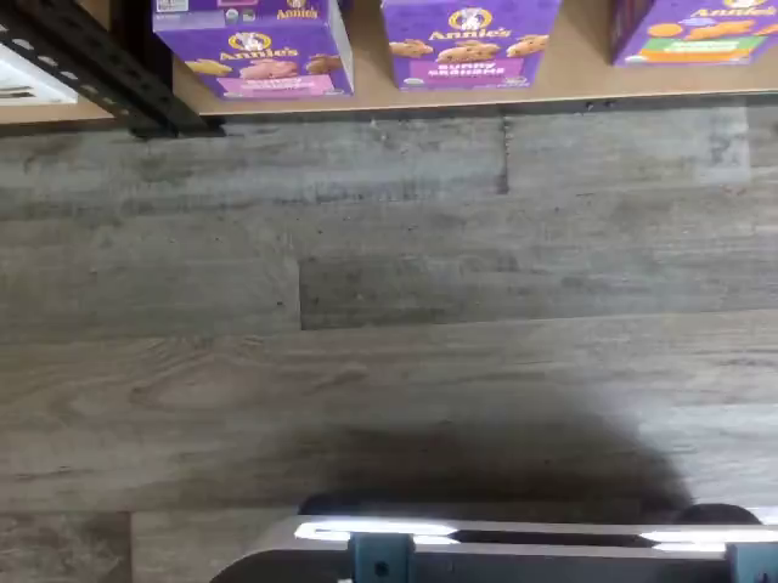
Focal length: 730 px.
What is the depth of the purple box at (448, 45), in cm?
63.6
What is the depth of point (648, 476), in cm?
79.3
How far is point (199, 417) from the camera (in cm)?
83.2
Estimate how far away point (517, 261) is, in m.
0.816
